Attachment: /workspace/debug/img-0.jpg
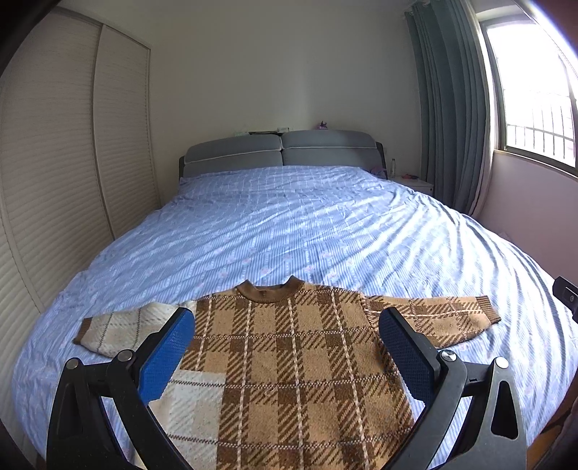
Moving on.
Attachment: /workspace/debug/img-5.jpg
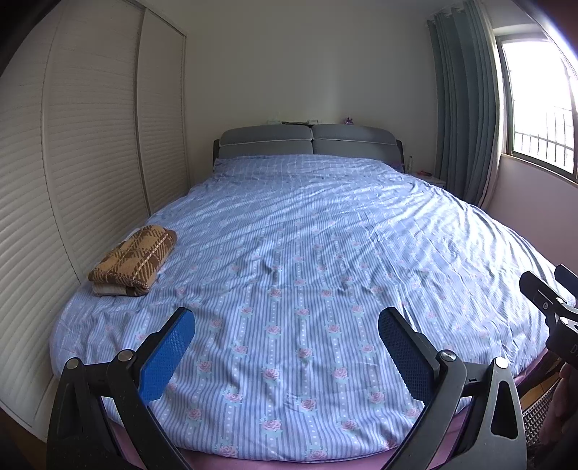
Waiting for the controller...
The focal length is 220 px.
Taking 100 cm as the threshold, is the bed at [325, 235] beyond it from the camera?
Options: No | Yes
No
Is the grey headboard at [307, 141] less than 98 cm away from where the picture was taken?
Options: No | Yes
No
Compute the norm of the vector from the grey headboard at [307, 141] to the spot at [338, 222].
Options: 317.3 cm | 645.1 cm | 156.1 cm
156.1 cm
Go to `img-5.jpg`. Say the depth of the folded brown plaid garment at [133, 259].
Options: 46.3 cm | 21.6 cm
46.3 cm
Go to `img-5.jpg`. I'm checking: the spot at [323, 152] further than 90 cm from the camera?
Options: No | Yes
Yes
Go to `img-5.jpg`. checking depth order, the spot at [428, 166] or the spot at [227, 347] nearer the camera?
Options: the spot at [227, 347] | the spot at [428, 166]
the spot at [227, 347]
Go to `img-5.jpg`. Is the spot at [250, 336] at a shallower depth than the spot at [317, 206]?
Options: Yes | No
Yes
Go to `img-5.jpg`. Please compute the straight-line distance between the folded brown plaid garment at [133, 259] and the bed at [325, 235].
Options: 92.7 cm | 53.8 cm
53.8 cm
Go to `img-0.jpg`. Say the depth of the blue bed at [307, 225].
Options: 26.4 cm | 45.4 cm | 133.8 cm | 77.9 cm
77.9 cm
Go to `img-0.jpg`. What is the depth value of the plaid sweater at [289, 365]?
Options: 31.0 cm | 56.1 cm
31.0 cm
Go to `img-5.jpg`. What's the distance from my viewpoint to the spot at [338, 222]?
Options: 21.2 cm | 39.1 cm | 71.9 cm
71.9 cm
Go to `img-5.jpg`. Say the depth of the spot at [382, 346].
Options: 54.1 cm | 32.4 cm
32.4 cm
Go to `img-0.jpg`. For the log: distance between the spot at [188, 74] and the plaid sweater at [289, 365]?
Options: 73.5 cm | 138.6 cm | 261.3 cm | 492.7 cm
261.3 cm
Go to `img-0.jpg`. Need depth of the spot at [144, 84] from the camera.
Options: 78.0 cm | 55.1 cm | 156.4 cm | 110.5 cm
156.4 cm
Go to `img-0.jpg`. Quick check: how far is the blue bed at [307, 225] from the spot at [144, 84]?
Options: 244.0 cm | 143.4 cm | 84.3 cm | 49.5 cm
244.0 cm
